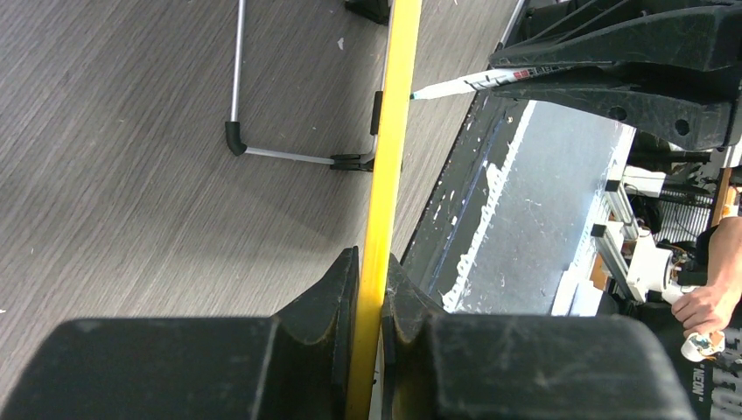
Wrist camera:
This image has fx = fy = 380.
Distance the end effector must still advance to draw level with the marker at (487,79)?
13.2cm
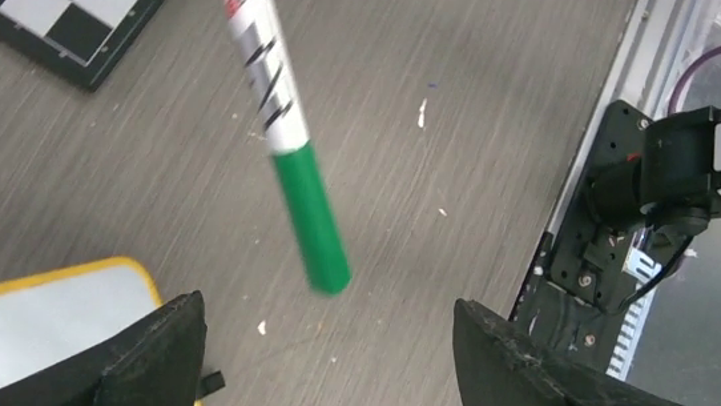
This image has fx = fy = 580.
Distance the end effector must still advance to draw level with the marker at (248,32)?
3.6cm
